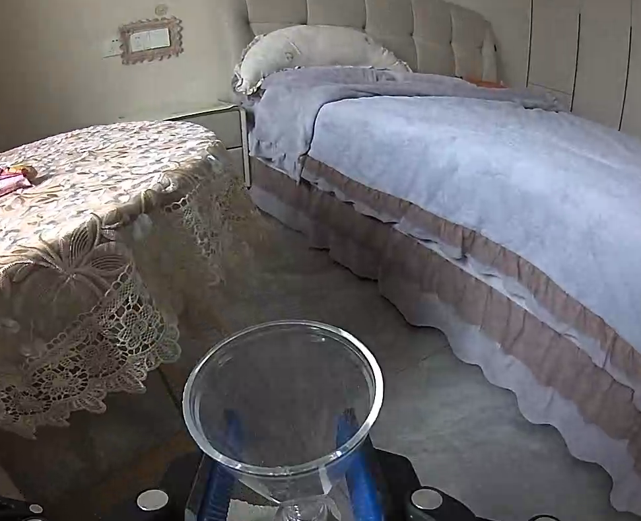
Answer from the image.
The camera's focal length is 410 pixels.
**Question:** Can you tell how far the point at x=409, y=82 is from the camera? Measure in centimeters.
**Answer:** 151.6

**Question:** Estimate the distance between the camera and the bed at x=587, y=208. Measure in centimeters. Answer 'n/a' if you can't see it.
**Answer:** 55.3

**Question:** How far off is the point at x=434, y=16 from whoever took this picture? Measure in centimeters.
**Answer:** 203.3

